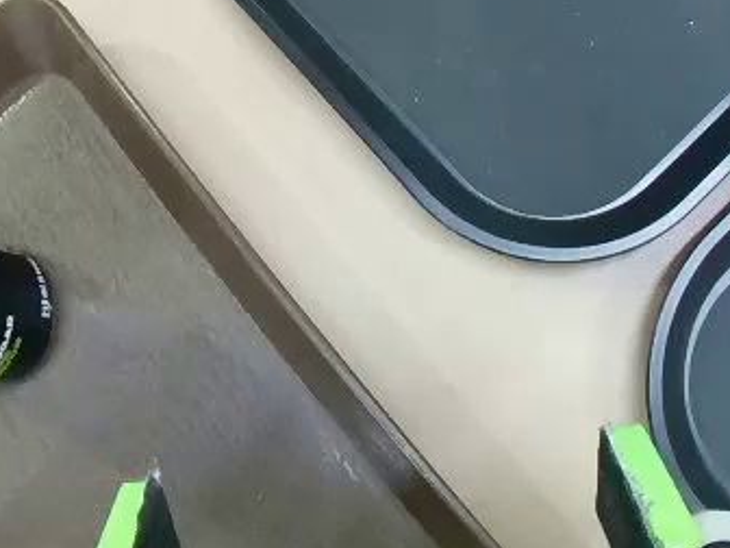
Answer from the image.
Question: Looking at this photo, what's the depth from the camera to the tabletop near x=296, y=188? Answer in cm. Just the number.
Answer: 25

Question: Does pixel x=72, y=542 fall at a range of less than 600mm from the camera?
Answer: yep

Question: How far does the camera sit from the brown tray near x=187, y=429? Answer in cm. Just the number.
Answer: 25

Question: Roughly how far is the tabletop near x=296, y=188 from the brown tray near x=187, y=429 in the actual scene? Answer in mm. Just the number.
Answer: 87

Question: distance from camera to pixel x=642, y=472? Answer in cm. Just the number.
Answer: 11

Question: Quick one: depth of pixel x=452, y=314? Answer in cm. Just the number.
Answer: 25

